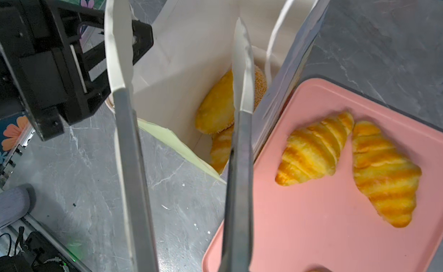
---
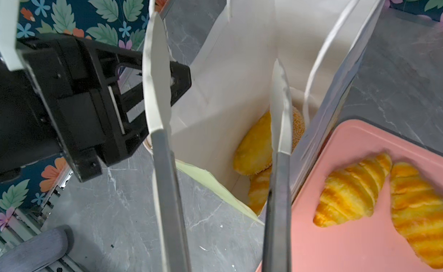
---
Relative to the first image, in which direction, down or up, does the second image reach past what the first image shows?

up

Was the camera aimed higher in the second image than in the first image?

yes

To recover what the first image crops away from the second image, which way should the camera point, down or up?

up

